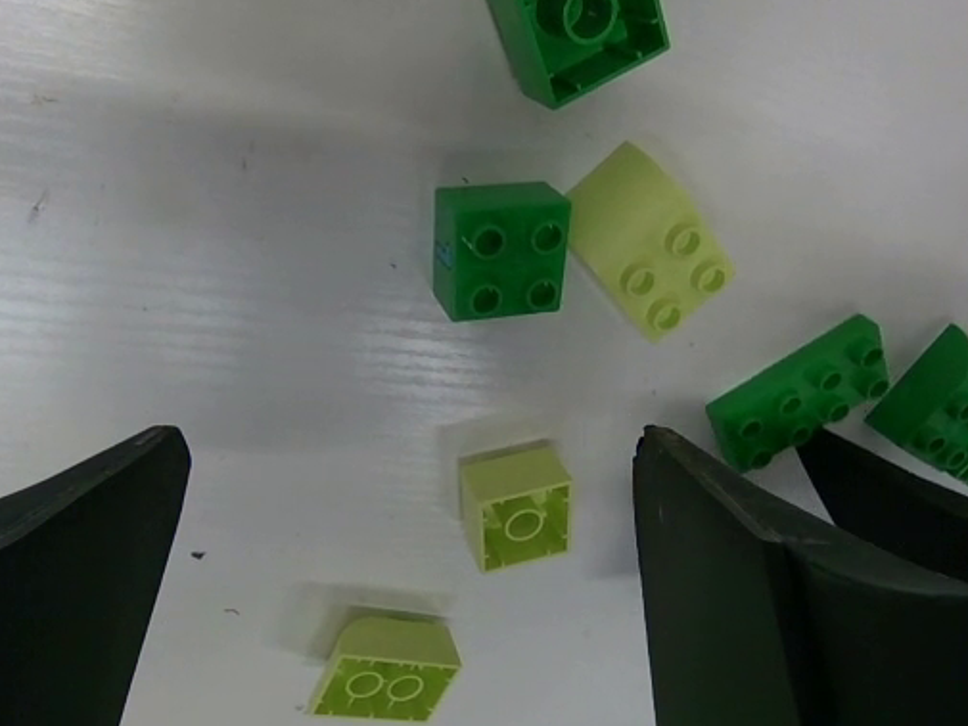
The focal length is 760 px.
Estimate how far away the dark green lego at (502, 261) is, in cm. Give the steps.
Actual size ~ 3.4 cm
Endpoints: (502, 184), (502, 315)
Size in pixels = 315 - 184 = 131 px
Distance = focal length * actual size / size in pixels = 760 * 3.4 / 131 = 19.7 cm
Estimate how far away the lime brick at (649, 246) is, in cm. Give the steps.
Actual size ~ 5.0 cm
Endpoints: (589, 174), (699, 305)
Size in pixels = sqrt((699 - 589)**2 + (305 - 174)**2) = 171 px
Distance = focal length * actual size / size in pixels = 760 * 5.0 / 171 = 22.2 cm
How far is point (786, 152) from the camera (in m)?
0.22
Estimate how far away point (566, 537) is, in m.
0.25
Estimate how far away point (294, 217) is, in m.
0.20
